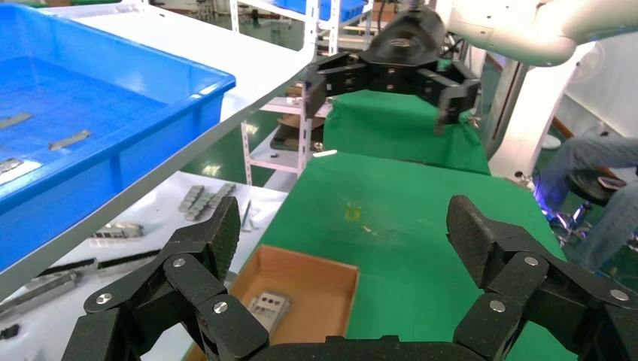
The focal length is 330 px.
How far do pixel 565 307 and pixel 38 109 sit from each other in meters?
0.520

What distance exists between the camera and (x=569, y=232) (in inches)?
74.30

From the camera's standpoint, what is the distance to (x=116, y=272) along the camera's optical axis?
706 millimetres

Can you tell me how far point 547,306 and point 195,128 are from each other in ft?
1.238

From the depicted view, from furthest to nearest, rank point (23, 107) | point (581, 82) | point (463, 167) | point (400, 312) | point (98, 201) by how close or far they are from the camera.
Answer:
1. point (581, 82)
2. point (463, 167)
3. point (400, 312)
4. point (23, 107)
5. point (98, 201)

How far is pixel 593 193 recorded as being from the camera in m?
1.642

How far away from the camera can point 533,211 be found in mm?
801

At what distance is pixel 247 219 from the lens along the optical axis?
901mm

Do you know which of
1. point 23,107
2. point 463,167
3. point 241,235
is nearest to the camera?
point 23,107

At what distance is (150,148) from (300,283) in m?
0.360

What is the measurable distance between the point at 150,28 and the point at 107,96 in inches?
15.14

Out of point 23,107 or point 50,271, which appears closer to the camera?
point 23,107

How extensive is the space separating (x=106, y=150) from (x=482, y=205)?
800 millimetres

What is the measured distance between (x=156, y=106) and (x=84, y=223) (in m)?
0.226

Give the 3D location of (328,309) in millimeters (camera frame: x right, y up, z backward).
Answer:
(14, -206, -539)

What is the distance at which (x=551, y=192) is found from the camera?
1.999 m

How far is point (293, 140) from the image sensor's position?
6.758 feet

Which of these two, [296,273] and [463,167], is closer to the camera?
[296,273]

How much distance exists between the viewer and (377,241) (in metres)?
0.683

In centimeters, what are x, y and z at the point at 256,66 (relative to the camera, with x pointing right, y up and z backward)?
(-12.7, 23.6, -65.2)

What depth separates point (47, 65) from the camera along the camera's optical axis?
1.578ft

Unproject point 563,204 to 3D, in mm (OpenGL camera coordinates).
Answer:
(1564, -127, -2085)
